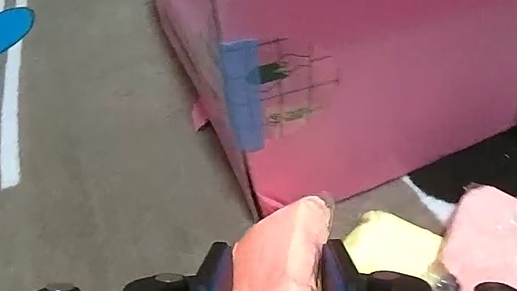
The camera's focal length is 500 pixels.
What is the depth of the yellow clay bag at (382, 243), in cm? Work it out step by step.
True size ≈ 3.5 cm
Opposite edges: (344, 236), (440, 255)
Size in the image = √((440 − 344)² + (255 − 236)²) = 98 px
Depth = focal length × true size / size in the image = 500 × 3.5 / 98 = 17.9 cm
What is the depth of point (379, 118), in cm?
17.7
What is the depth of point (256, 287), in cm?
14.2
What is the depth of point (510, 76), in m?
0.19
